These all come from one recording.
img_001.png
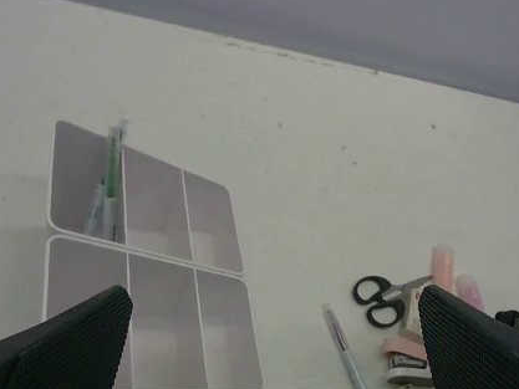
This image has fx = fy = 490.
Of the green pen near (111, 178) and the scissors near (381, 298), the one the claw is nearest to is the green pen.
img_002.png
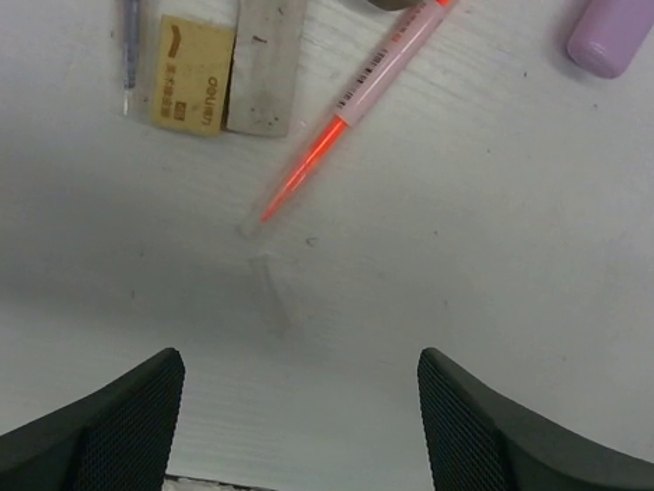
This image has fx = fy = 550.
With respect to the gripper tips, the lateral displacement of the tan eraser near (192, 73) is 0.031 m left.
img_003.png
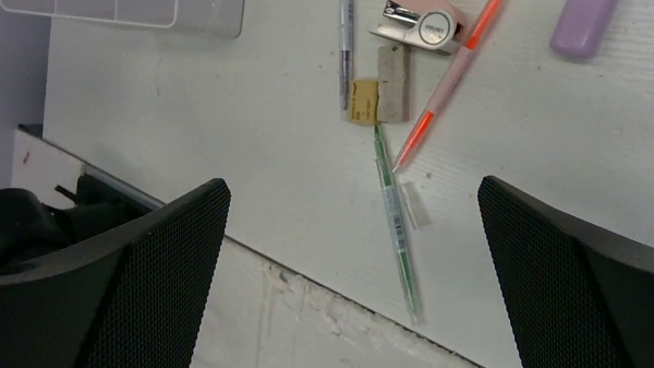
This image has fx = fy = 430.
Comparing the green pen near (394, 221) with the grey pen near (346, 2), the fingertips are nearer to the green pen.
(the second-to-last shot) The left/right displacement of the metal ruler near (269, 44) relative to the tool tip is 0.008 m left.
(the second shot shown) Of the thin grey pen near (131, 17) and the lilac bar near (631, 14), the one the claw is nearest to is the thin grey pen.
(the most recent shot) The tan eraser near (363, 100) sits 0.169 m from the gripper's fingertips.
